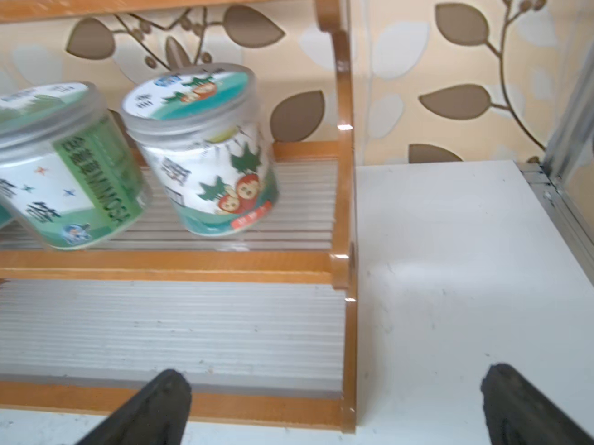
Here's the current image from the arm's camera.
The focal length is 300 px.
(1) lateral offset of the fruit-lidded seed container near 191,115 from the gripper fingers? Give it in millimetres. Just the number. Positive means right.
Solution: -78
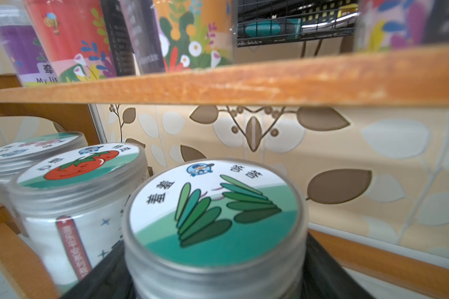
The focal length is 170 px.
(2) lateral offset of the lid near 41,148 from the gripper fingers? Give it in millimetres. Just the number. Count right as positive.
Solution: -175
